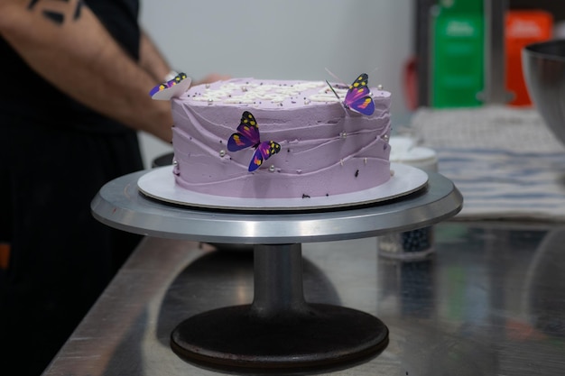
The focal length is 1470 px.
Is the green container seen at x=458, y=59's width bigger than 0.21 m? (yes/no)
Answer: no
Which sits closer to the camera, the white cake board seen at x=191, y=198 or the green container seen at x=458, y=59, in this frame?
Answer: the white cake board
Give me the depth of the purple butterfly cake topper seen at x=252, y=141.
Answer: 1.19 m
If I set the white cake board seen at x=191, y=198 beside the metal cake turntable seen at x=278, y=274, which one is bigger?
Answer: the metal cake turntable
